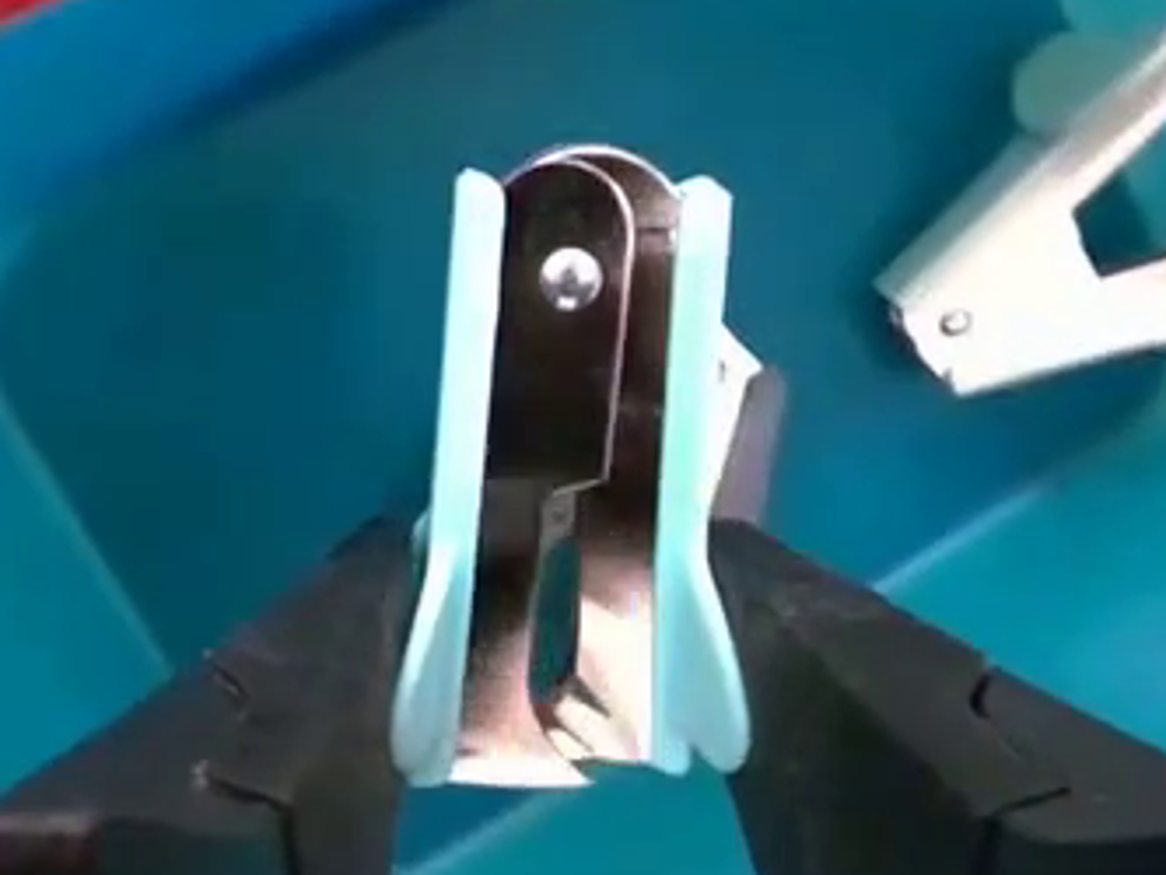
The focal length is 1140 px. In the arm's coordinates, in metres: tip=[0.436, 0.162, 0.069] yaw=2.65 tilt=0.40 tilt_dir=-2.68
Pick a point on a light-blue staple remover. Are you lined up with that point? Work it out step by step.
Light-blue staple remover: pixel (572, 467)
Where the gripper would land: (554, 589)
Gap right in the picture: about -0.003 m
Gap up in the picture: about 0.013 m
Picture right, in the arm's axes = (cos(yaw), sin(yaw)) = (cos(2.65), sin(2.65)) = (-0.882, 0.472)
Picture up, in the arm's axes = (-sin(yaw), cos(yaw)) = (-0.472, -0.882)
Move = gap right * picture right + gap up * picture up = -0.003 * (-0.882, 0.472) + 0.013 * (-0.472, -0.882) = (-0.003, -0.013) m
Target = tip + move = (0.436, 0.162) + (-0.003, -0.013) = (0.433, 0.149) m
Distance to move = sqrt((-0.003)^2 + (-0.013)^2) = 0.013 m
Lined up (within 0.02 m)? 0.013 < 0.02, so yes
